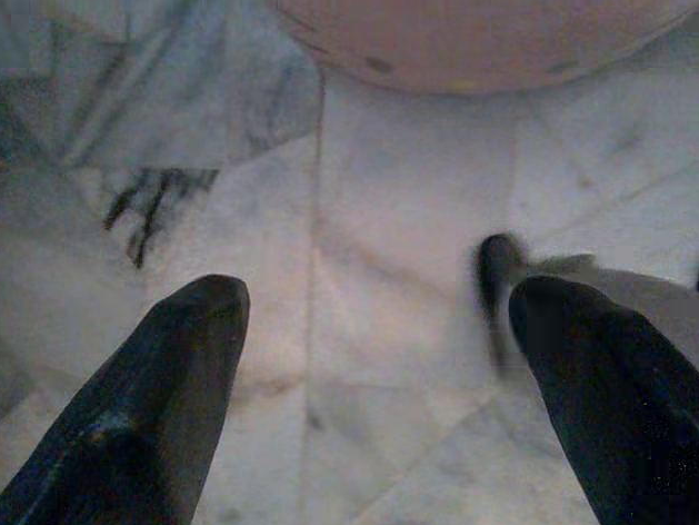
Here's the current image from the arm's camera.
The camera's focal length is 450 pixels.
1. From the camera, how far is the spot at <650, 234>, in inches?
Approximately 23.1 inches.
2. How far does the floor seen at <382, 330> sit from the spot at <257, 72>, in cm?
I get 41.5 centimetres.
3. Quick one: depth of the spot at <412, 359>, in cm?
65.0 centimetres or so.
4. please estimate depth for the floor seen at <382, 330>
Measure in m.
0.655 metres.
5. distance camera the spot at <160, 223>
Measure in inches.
It's roughly 27.5 inches from the lens.
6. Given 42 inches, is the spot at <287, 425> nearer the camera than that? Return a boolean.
True
